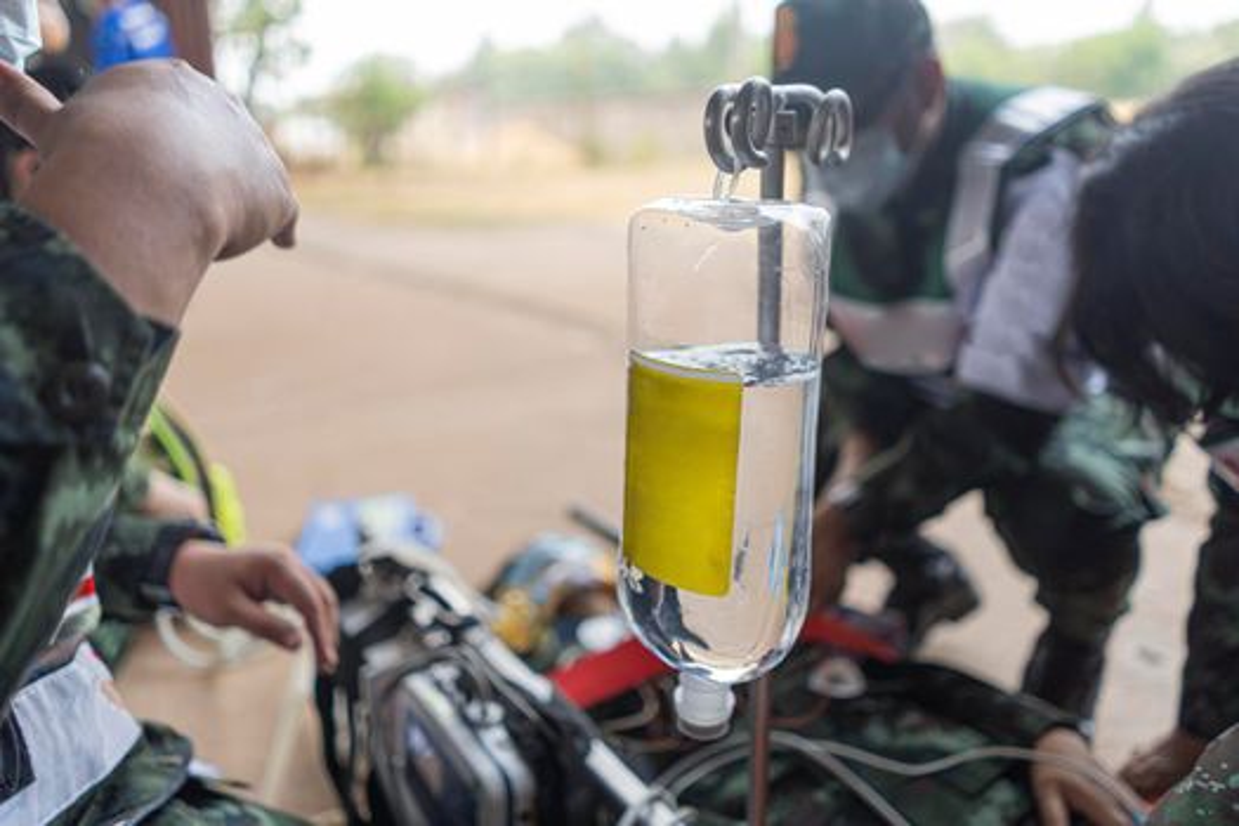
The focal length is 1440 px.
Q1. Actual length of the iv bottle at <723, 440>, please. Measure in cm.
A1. Somewhere around 24.9 centimetres.

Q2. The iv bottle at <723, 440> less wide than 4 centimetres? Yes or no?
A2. no

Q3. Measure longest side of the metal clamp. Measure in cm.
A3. Around 6.6 centimetres long.

